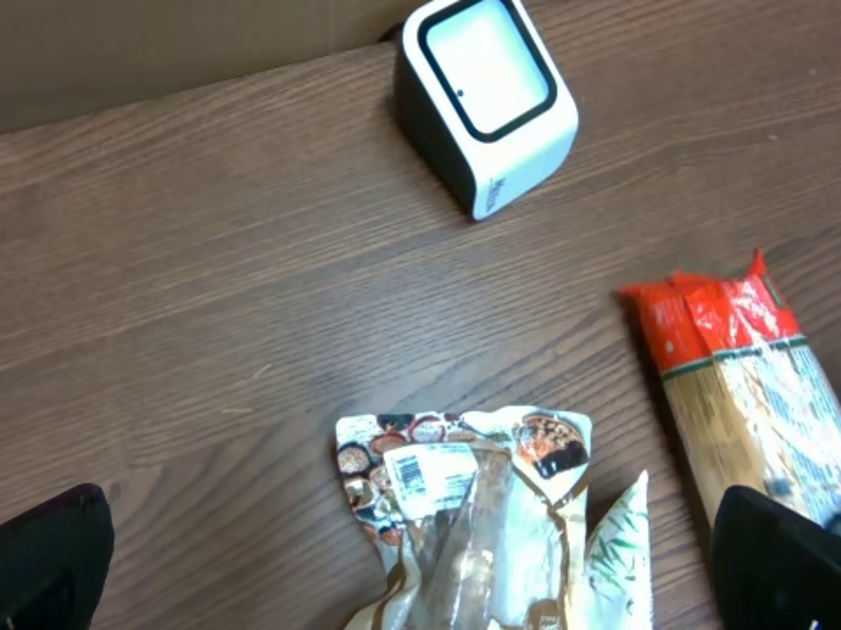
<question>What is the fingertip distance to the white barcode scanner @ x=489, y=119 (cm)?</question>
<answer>approximately 30.4 centimeters</answer>
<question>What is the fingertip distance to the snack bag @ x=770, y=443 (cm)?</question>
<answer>approximately 32.2 centimeters</answer>
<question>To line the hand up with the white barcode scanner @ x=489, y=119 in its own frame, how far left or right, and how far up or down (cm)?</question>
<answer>5.3 centimeters to the right; 2.7 centimeters up</answer>
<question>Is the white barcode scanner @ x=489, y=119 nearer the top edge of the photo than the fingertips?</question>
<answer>yes</answer>
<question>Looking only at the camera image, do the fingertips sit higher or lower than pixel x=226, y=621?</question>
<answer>higher</answer>
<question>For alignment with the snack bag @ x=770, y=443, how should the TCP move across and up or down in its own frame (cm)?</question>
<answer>21.5 centimeters to the right; 14.0 centimeters down</answer>
